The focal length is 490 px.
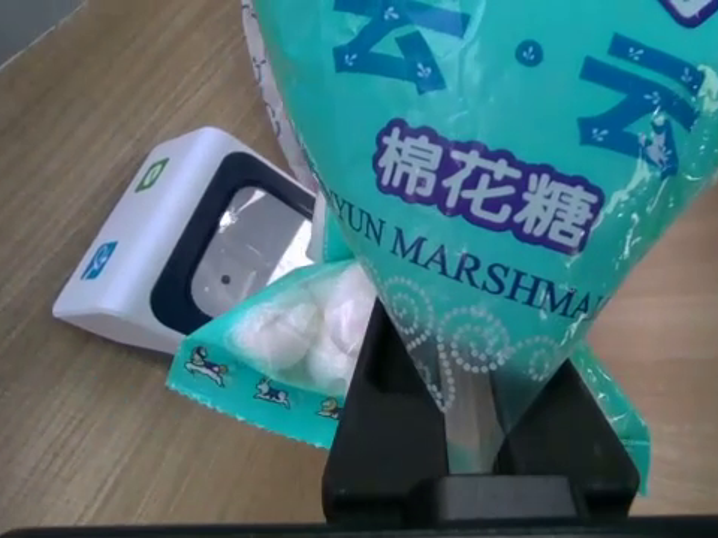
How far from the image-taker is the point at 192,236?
199mm

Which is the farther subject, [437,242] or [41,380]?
[41,380]

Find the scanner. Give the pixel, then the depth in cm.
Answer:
(208,254), 20.2 cm

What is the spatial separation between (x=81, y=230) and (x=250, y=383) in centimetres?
14.9

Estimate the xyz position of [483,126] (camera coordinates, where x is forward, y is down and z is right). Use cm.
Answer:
(5.7, -1.7, 1.5)

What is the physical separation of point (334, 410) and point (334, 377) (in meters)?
0.015

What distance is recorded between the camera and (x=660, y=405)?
1.289 feet

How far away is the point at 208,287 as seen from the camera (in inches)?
7.89

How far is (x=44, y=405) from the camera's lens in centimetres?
21.1

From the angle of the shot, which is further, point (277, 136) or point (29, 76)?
point (277, 136)

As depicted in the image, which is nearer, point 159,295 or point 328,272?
point 328,272

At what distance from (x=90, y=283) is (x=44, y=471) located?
0.083 m

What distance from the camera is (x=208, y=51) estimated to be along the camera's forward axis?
0.930 feet

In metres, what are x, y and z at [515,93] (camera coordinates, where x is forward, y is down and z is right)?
(0.055, -0.021, 0.018)

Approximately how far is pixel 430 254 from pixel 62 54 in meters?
0.238

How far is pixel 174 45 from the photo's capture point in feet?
0.881

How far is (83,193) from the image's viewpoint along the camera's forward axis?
9.04 inches

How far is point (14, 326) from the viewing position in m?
0.207
